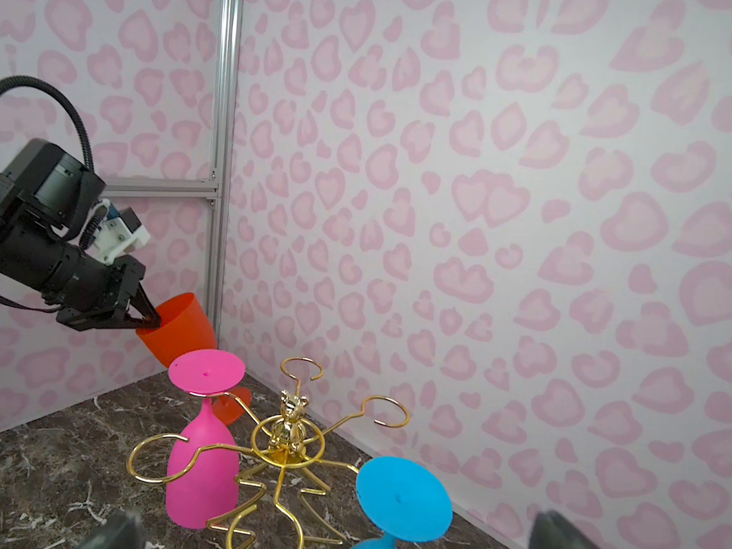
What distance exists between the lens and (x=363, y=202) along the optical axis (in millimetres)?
779

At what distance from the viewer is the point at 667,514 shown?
57.6cm

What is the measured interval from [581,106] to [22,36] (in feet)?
2.704

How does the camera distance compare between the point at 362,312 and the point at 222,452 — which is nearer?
the point at 222,452

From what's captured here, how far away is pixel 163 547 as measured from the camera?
20.21 inches

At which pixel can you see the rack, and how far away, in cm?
[290,425], 34.3 cm

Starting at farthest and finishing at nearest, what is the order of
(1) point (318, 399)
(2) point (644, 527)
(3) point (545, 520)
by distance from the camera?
(1) point (318, 399) → (2) point (644, 527) → (3) point (545, 520)

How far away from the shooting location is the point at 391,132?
73.7 cm

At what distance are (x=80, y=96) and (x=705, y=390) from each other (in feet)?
3.389

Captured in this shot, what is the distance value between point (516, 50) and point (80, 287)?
0.644m

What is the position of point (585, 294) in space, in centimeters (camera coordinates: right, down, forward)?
(31.2, 3.0, 60.6)

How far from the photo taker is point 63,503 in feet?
1.751

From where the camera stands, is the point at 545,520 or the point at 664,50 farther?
the point at 664,50

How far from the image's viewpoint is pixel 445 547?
0.630m

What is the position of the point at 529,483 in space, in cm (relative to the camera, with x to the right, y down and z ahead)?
(26.9, 32.9, 67.0)

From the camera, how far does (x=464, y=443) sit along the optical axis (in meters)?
0.722

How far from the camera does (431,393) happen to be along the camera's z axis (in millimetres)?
745

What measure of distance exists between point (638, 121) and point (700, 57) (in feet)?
0.255

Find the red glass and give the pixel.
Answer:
(179, 328)
